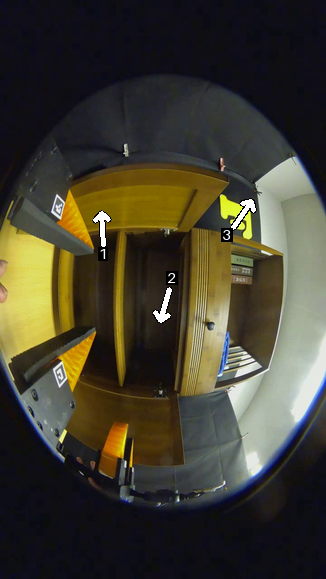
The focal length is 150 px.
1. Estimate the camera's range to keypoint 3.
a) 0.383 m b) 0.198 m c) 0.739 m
c
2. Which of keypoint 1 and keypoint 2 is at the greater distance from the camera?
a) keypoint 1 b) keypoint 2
b
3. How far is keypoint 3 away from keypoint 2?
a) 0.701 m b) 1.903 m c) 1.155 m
c
